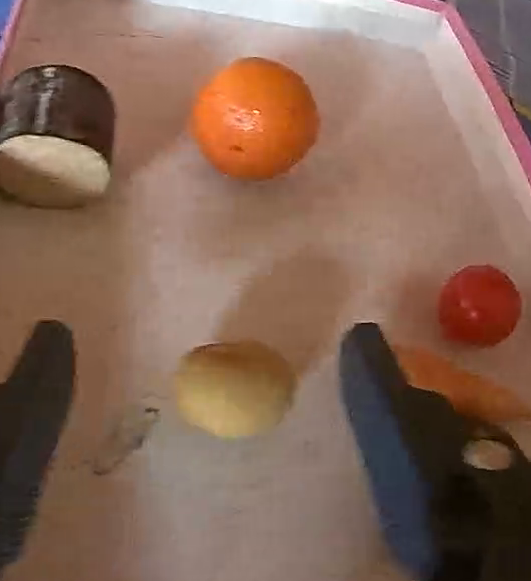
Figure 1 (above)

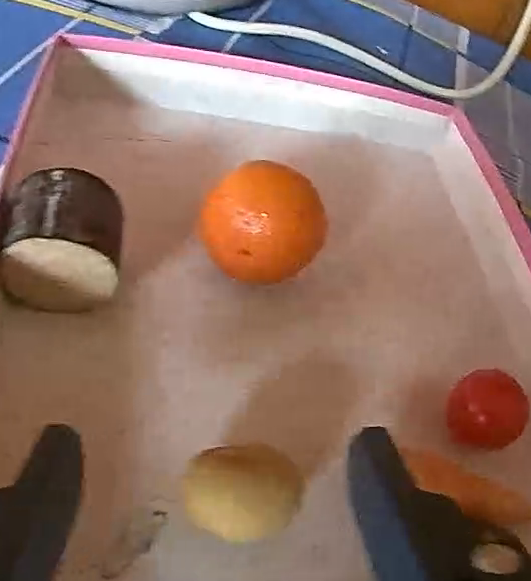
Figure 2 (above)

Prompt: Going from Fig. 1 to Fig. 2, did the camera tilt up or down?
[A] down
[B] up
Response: [B]

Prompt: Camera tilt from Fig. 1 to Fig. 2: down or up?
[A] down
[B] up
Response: [B]

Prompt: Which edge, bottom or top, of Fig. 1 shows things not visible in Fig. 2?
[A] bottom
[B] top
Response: [A]

